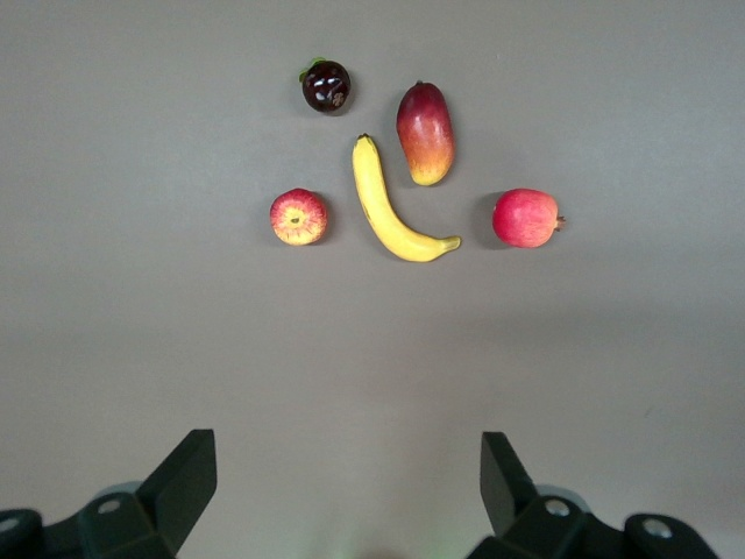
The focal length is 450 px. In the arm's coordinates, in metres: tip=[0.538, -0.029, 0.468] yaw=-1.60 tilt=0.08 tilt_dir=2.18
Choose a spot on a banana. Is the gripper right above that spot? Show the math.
Banana: at (380, 210)
Spot straight below the gripper: (390, 282)
Error right in the picture ≈ -0.011 m
Error up in the picture ≈ 0.100 m
Picture right, in the arm's axes = (cos(yaw), sin(yaw)) = (cos(-1.60), sin(-1.60)) = (-0.029, -1.000)
Picture up, in the arm's axes = (-sin(yaw), cos(yaw)) = (1.000, -0.029)
Move = error right × picture right + error up × picture up = -0.011 × (-0.029, -1.000) + 0.100 × (1.000, -0.029) = (0.100, 0.008) m
Target = tip + move = (0.538, -0.029) + (0.100, 0.008) = (0.638, -0.021) m
Length of the move = √(0.100² + 0.008²) = 0.100 m
Lined up (within 0.02 m)? 0.100 ≥ 0.02, so no
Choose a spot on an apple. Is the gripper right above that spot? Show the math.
Apple: at (299, 217)
Spot straight below the gripper: (390, 282)
Error right in the picture ≈ -0.111 m
Error up in the picture ≈ 0.093 m
Picture right, in the arm's axes = (cos(yaw), sin(yaw)) = (cos(-1.60), sin(-1.60)) = (-0.029, -1.000)
Picture up, in the arm's axes = (-sin(yaw), cos(yaw)) = (1.000, -0.029)
Move = error right × picture right + error up × picture up = -0.111 × (-0.029, -1.000) + 0.093 × (1.000, -0.029) = (0.096, 0.108) m
Target = tip + move = (0.538, -0.029) + (0.096, 0.108) = (0.634, 0.079) m
Length of the move = √(0.096² + 0.108²) = 0.144 m
Lined up (within 0.02 m)? 0.144 ≥ 0.02, so no
